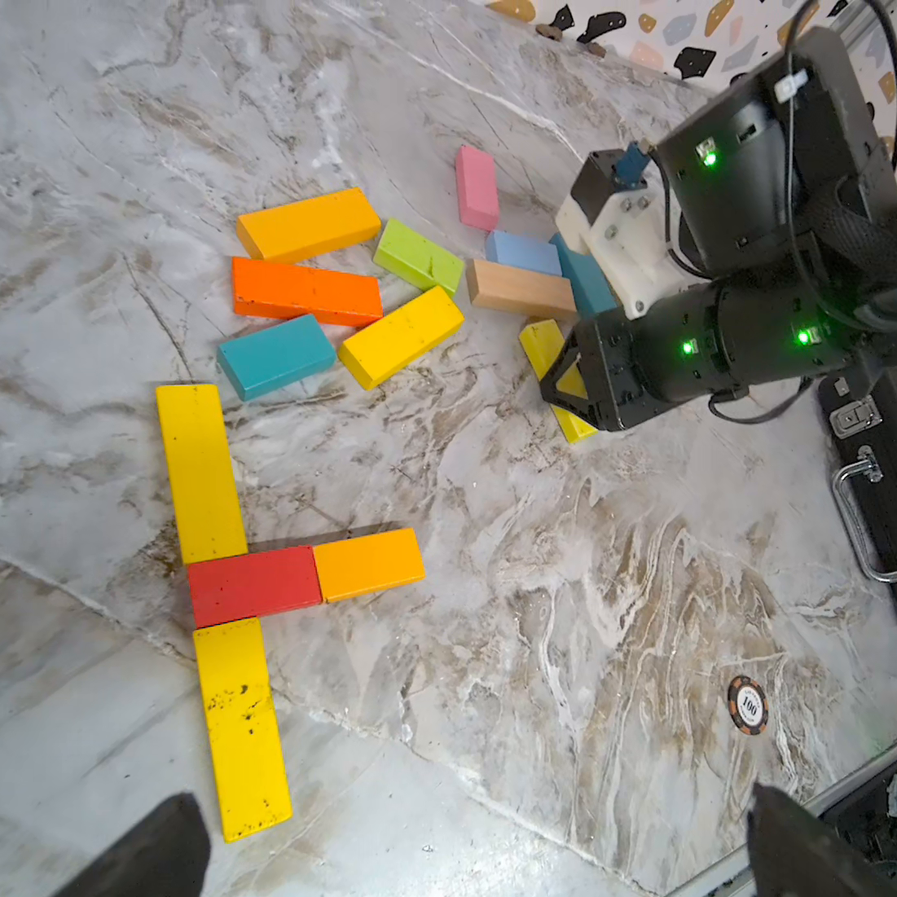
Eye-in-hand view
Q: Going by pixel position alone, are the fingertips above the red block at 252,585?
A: no
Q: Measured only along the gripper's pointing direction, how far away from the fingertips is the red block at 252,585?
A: 168 millimetres
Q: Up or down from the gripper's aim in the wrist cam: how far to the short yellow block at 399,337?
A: 20 millimetres up
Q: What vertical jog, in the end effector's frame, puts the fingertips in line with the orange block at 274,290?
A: 49 millimetres up
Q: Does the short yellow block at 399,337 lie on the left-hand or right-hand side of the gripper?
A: left
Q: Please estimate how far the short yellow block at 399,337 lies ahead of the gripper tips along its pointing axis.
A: 301 millimetres
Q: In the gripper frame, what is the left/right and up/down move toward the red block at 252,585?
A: 111 millimetres left / 69 millimetres down
